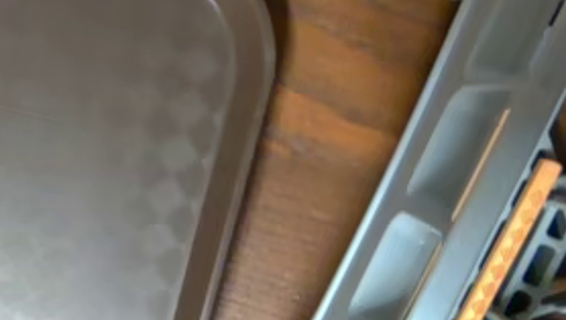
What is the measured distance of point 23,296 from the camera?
251 millimetres

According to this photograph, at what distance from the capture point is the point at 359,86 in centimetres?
25.9

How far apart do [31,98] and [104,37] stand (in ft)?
0.12

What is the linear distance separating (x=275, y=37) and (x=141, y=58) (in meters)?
0.05

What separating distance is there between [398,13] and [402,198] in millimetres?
85

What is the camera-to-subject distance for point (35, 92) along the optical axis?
24.8 cm

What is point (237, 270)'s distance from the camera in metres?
0.26

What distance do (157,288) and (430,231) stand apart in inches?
4.53

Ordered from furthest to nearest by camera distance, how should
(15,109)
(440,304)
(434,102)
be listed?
(15,109), (434,102), (440,304)

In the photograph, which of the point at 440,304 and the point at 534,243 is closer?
the point at 440,304

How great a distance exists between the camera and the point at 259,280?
0.852 feet

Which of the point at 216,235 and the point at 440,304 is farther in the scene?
the point at 216,235

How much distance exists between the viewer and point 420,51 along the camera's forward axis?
0.26 m

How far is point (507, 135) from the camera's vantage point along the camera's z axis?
0.536 feet

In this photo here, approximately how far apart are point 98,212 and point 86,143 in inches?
1.08

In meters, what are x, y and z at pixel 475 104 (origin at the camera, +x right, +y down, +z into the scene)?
(0.051, -0.015, 0.191)

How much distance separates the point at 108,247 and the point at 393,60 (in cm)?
13.0

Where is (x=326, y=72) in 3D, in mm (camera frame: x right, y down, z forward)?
(15, -33, 258)

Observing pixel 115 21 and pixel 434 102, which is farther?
pixel 115 21

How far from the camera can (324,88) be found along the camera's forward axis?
0.26 m

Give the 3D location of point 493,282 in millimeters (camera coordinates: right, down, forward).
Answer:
(71, 43, 239)

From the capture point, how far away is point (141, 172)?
0.825 feet

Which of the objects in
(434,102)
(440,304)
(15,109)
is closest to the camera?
(440,304)
